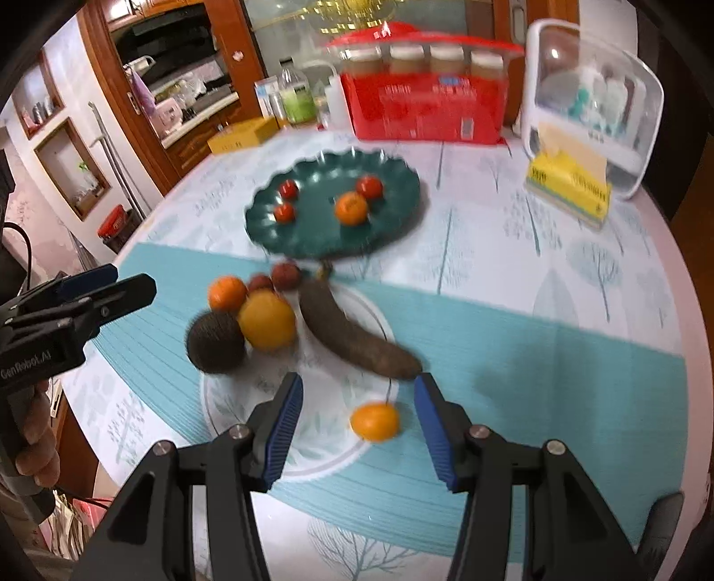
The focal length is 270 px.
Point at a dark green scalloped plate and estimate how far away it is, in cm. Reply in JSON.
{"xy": [316, 234], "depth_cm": 32.6}
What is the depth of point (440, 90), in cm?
32.5
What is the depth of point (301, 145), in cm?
50.0
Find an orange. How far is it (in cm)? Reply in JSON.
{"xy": [350, 208], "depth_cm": 29.8}
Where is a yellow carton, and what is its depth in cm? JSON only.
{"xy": [246, 134], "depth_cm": 52.7}
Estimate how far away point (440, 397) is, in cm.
10.0
